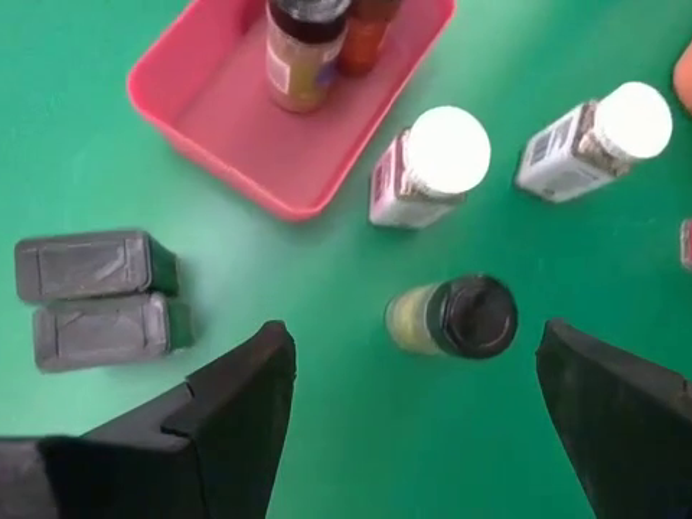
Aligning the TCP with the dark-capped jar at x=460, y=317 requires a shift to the right.
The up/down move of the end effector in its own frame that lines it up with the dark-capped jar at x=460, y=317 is 50mm down.
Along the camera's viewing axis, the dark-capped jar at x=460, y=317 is 234mm out.
